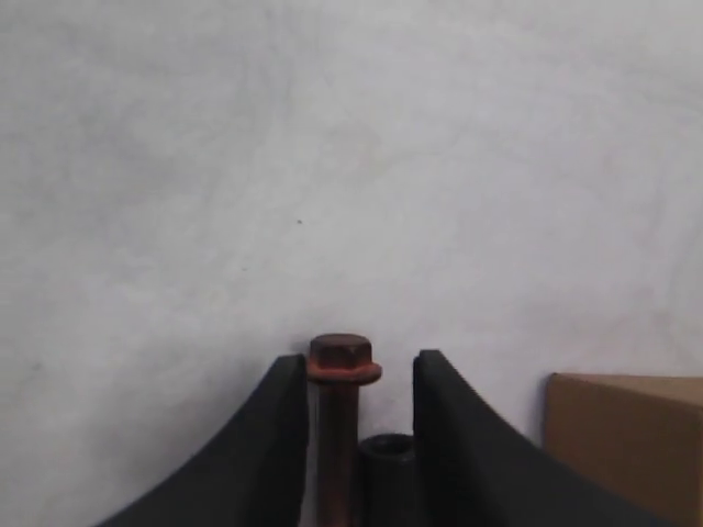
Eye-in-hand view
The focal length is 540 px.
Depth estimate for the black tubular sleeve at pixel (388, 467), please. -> 0.131 meters.
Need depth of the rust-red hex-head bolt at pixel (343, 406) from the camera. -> 0.129 meters.
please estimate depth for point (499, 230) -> 0.170 meters.
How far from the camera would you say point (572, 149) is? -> 0.185 meters.
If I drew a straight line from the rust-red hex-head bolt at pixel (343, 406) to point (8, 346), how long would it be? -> 0.073 meters.
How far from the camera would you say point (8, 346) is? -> 0.112 meters.
